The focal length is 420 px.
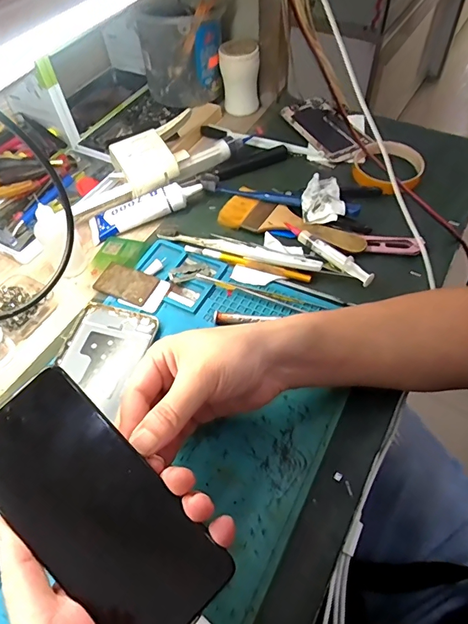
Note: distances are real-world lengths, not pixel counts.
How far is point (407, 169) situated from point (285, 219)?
0.628ft

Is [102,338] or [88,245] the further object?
[88,245]

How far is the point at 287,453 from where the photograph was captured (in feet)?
1.07

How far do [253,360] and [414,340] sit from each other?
12.6 centimetres

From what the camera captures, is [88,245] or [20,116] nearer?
[88,245]

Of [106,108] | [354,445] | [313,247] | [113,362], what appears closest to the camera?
[354,445]

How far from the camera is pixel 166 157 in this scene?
1.591 feet

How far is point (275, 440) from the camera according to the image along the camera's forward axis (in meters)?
0.33

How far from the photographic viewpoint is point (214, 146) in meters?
0.52

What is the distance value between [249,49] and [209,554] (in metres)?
0.57

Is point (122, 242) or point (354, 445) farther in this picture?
point (122, 242)

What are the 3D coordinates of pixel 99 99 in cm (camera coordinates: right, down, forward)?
(-20.9, -33.0, 65.5)

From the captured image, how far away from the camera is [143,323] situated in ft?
1.31

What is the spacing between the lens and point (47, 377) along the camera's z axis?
0.809 feet

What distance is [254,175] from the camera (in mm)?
550

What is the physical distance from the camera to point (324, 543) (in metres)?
0.29

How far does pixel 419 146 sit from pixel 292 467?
0.47 m

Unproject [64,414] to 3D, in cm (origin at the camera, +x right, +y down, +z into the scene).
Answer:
(-9.8, 6.0, 24.5)

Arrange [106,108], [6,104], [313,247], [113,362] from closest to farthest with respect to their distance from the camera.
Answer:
[113,362]
[313,247]
[6,104]
[106,108]

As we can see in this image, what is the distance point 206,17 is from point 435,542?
69.5 centimetres

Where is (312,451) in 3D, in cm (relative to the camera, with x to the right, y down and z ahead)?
(6.0, 10.8, 32.7)

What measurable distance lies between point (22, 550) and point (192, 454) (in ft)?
0.43

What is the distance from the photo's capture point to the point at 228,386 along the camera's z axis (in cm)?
27.3
